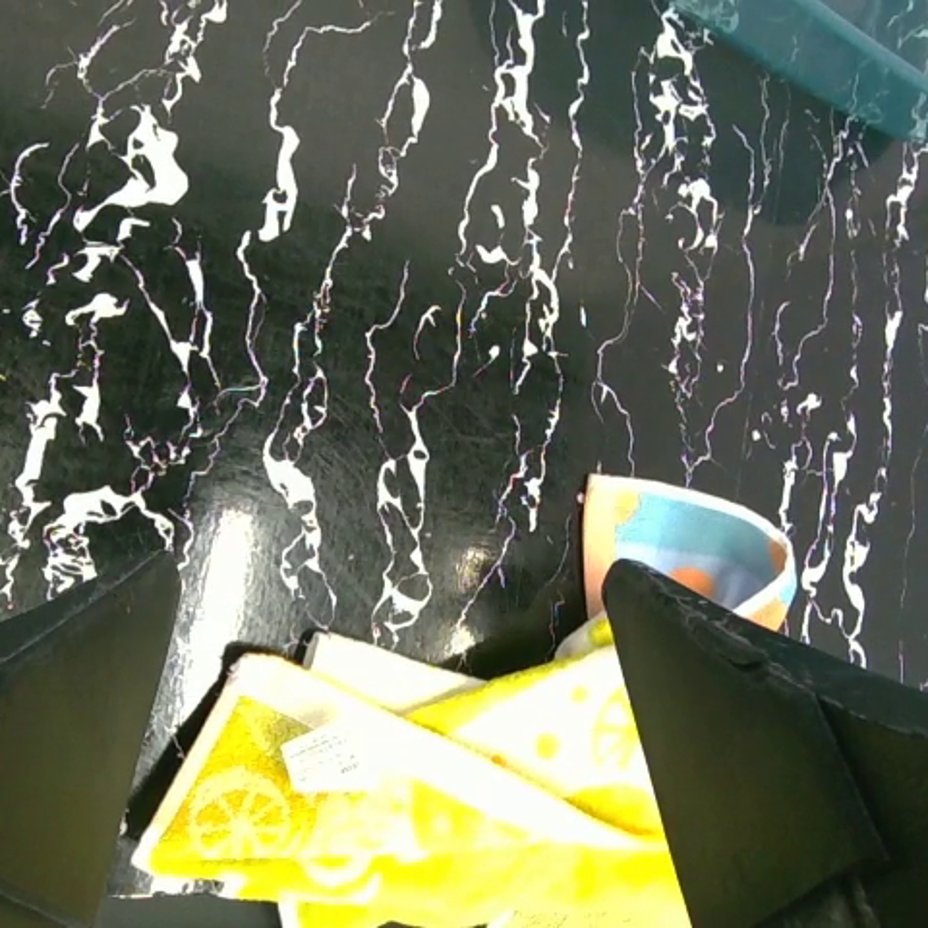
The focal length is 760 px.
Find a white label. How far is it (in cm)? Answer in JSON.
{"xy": [327, 762], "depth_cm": 29.8}
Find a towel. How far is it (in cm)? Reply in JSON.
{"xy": [362, 787], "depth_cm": 30.5}
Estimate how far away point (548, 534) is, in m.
0.39
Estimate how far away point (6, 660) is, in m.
0.09
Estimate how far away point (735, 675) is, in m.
0.09
